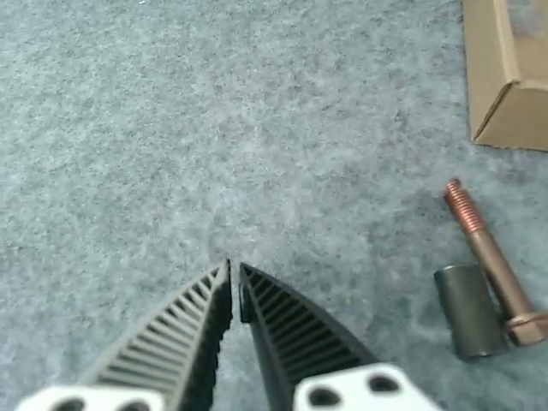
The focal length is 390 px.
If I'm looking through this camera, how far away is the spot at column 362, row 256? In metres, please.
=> Around 0.169 m.
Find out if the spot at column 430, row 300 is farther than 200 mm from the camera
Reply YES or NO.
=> NO
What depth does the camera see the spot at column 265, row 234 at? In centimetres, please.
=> The depth is 17.7 cm.
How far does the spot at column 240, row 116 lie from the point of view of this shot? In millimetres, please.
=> 199 mm.
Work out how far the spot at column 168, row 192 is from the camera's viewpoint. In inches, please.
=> Roughly 7.4 in.
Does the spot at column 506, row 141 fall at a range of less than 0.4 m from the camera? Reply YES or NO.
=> YES
